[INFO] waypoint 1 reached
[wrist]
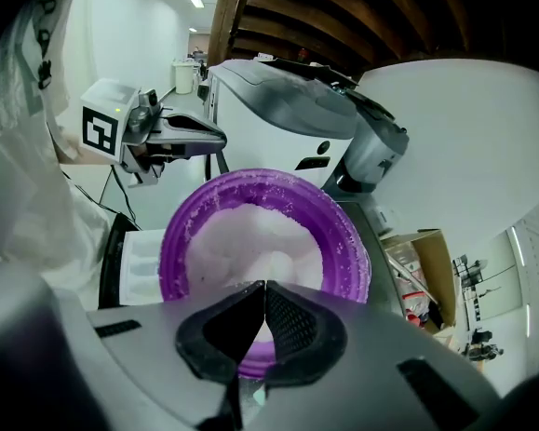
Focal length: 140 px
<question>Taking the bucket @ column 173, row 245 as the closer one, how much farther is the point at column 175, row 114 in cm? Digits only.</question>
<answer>6.2</answer>
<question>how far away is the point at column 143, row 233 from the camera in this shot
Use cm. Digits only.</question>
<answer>24.8</answer>
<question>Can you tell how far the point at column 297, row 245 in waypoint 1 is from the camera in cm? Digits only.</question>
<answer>16.8</answer>
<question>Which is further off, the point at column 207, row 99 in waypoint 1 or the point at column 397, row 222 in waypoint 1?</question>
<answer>point at column 397, row 222 in waypoint 1</answer>
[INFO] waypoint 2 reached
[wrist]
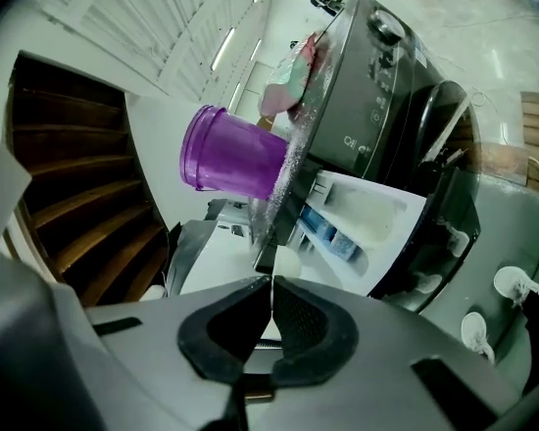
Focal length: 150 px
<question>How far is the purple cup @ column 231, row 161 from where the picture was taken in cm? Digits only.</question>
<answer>22.3</answer>
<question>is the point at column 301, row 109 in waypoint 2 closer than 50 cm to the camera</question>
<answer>yes</answer>
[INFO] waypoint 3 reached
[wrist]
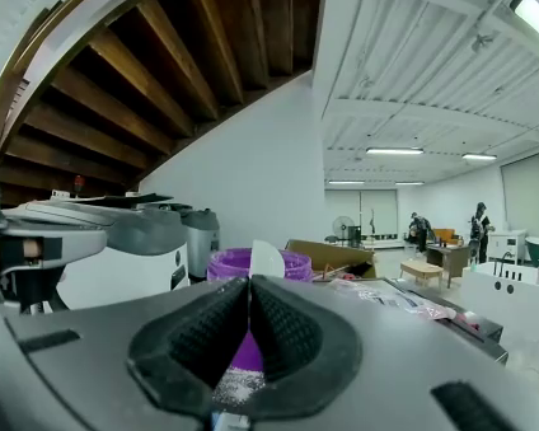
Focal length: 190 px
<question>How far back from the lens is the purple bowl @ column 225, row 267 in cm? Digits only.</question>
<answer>25.0</answer>
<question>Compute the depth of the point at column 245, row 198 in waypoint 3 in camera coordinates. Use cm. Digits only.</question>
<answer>161.5</answer>
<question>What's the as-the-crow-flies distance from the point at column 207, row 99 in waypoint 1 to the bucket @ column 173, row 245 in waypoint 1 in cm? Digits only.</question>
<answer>62.2</answer>
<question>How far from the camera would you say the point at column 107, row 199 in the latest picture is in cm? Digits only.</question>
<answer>47.1</answer>
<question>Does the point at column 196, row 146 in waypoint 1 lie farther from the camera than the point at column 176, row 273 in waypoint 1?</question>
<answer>yes</answer>
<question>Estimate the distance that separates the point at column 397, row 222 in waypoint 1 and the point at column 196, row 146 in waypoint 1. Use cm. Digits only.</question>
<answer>113.7</answer>
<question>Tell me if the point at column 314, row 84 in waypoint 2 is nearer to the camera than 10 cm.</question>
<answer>no</answer>
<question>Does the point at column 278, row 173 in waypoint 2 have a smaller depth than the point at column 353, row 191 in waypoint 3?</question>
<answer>yes</answer>
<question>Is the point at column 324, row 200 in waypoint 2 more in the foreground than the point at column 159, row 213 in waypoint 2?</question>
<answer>yes</answer>
